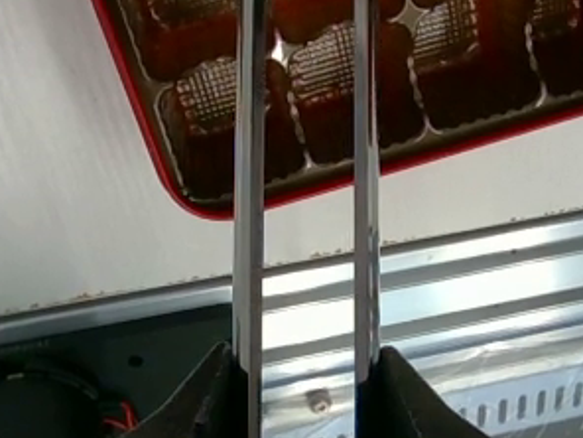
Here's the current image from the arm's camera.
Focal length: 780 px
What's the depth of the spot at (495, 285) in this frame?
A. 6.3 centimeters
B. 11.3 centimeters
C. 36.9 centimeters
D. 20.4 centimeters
C.
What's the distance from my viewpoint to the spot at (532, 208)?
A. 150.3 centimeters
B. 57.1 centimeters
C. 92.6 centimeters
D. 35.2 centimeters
D.
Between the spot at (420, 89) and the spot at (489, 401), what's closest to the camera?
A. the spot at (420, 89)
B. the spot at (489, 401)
A.
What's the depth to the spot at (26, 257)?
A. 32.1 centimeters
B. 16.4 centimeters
A.
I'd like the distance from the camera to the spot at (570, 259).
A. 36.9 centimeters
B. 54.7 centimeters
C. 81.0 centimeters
A.
